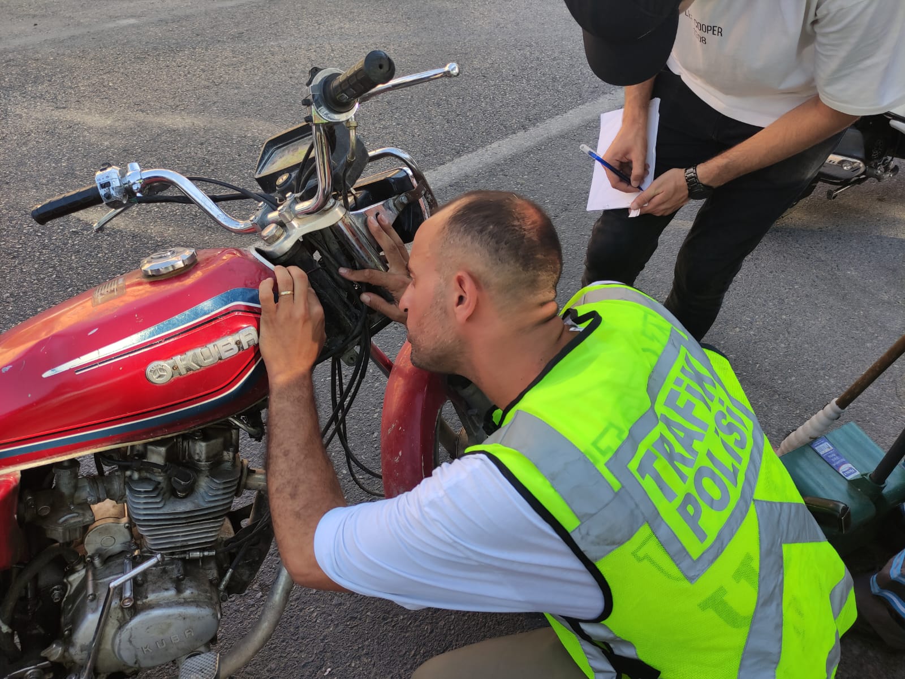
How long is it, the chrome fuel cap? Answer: 0.08 metres.
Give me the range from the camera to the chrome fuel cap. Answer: 1.38 metres.
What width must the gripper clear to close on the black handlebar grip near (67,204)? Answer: 0.03 metres.
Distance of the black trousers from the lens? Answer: 1.94 metres.
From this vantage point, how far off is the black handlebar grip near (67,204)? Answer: 1.39 metres.
